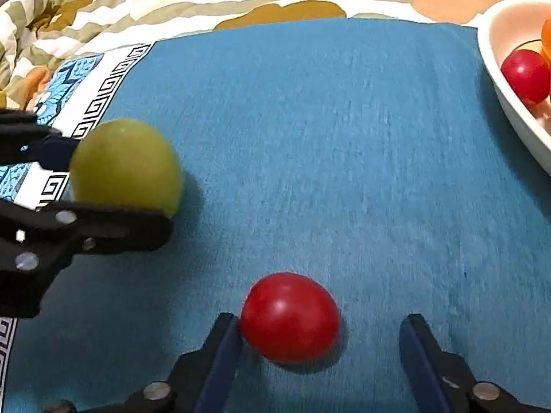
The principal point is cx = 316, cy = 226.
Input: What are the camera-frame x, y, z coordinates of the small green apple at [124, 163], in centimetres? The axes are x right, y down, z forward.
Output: (-7.7, -2.8, 12.4)
